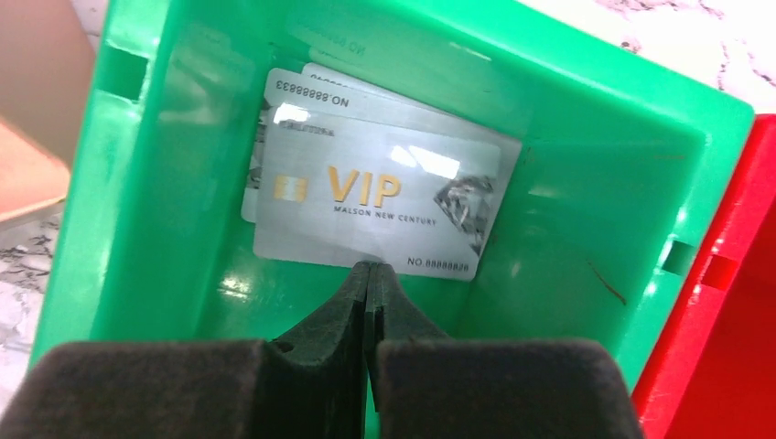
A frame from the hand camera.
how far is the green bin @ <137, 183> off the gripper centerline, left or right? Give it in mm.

left: 36mm

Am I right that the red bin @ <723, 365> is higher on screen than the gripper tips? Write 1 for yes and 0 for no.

0

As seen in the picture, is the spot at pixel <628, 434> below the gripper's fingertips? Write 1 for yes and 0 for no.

1

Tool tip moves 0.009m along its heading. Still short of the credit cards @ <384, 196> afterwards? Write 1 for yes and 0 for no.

1

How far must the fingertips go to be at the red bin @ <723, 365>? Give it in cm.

16.4cm

